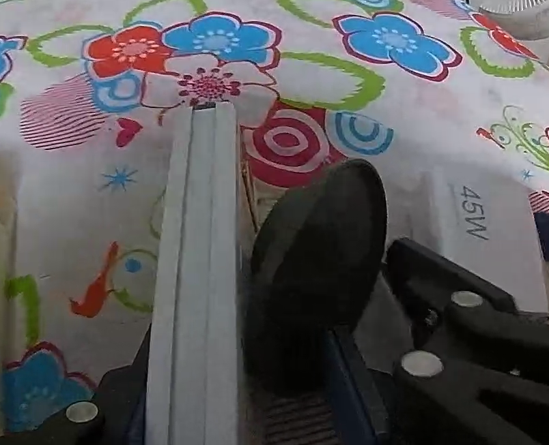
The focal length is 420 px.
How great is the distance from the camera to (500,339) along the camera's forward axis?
0.073 metres

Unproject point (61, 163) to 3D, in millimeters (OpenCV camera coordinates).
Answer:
(-97, -27, 172)

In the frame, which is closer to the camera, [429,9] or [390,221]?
[390,221]

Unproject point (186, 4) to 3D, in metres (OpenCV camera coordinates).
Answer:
(-0.060, -0.156, 0.265)

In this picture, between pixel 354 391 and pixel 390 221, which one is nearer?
pixel 354 391

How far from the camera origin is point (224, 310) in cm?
9.0

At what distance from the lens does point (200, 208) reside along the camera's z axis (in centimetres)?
10.4

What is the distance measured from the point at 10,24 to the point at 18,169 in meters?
0.187

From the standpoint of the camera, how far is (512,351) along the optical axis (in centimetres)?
7.2

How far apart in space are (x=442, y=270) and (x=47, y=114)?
198 millimetres

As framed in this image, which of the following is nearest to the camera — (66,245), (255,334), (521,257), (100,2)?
(255,334)

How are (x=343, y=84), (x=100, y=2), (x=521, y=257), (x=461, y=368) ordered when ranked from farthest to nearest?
1. (x=100, y=2)
2. (x=343, y=84)
3. (x=521, y=257)
4. (x=461, y=368)

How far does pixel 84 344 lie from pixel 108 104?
0.412 feet

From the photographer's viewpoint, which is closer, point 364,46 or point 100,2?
point 364,46

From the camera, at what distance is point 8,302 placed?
0.132m

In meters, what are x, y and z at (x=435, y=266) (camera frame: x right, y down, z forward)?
(0.044, 0.012, 0.108)

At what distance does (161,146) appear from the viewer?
0.590 feet

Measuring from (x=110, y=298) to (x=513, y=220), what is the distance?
145mm

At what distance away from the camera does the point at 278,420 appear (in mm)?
116

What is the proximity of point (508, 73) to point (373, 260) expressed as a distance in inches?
8.48

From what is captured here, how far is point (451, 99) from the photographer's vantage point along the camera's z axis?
8.39 inches

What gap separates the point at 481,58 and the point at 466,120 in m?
0.082

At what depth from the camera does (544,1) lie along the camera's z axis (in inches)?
18.84
